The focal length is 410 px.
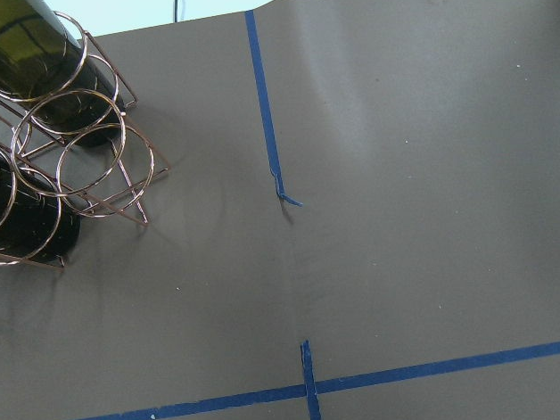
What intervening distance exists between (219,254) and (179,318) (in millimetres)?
69

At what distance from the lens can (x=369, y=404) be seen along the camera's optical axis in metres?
0.355

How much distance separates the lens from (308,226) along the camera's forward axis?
40.0 cm

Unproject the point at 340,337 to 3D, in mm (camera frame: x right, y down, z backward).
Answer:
(54, 114, -371)

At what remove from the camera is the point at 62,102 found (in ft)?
1.190

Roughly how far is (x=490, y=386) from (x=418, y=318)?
8.0 centimetres

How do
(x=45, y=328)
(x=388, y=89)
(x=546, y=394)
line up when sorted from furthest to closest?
1. (x=388, y=89)
2. (x=45, y=328)
3. (x=546, y=394)

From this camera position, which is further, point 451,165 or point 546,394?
point 451,165

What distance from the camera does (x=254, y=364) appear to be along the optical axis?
0.369 meters

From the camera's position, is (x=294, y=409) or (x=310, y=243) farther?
(x=310, y=243)

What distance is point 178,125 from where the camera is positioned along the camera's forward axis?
1.437 ft

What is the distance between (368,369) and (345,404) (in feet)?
0.116

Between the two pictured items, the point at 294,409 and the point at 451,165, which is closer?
the point at 294,409

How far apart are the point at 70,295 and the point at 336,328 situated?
253mm

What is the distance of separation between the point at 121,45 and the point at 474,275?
1.455 ft

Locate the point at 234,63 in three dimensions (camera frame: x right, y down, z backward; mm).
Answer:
(-49, -160, -454)

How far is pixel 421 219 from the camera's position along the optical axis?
395 millimetres

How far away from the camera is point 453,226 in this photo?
39.2 centimetres

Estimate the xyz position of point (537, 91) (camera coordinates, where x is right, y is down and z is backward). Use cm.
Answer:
(26.5, -12.2, -42.4)

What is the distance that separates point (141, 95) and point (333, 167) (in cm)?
22.3

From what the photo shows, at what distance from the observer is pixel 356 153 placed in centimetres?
41.7

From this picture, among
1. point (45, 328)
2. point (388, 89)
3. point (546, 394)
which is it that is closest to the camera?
point (546, 394)

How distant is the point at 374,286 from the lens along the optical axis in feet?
1.252
